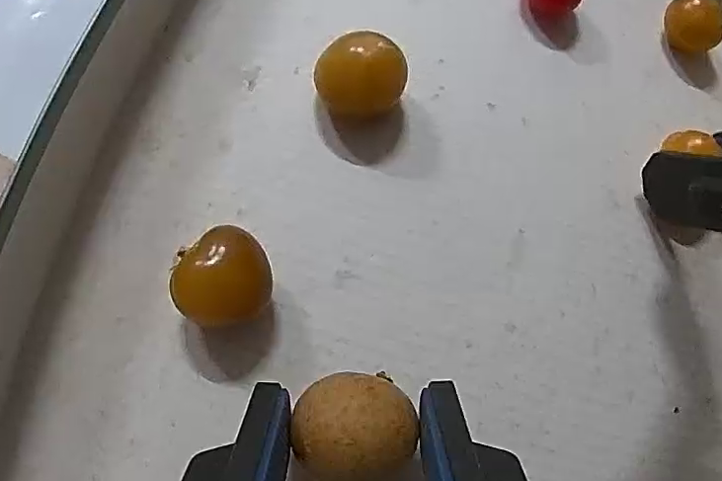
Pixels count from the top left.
If this photo were printed on thin paper and viewed from the front, which side would the white tray at (x=478, y=243) be on, right or left?
1. left
2. right
2

If you stood behind the camera looking the way it points, which hand would be on the side of the white tray at (x=478, y=243): right or left?
1. right
2. left
1

